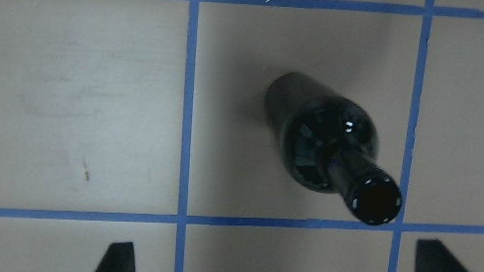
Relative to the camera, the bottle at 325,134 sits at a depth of 313 mm.
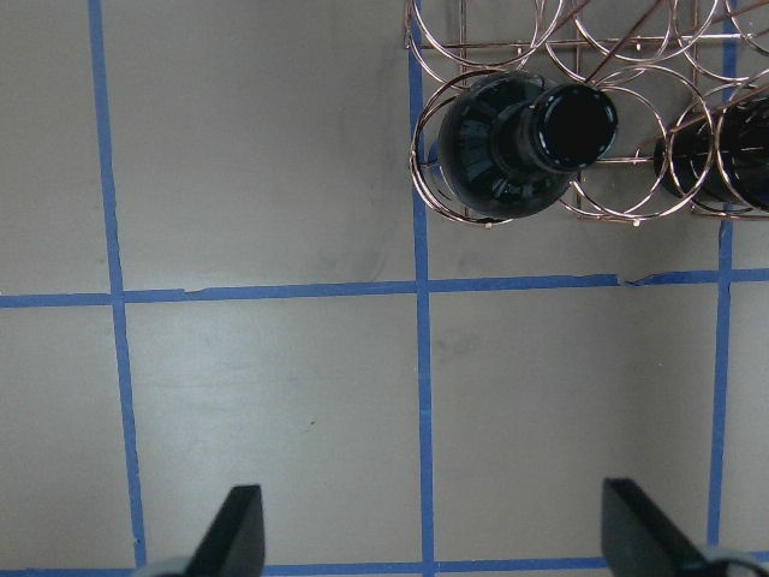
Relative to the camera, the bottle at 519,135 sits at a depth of 205 mm.
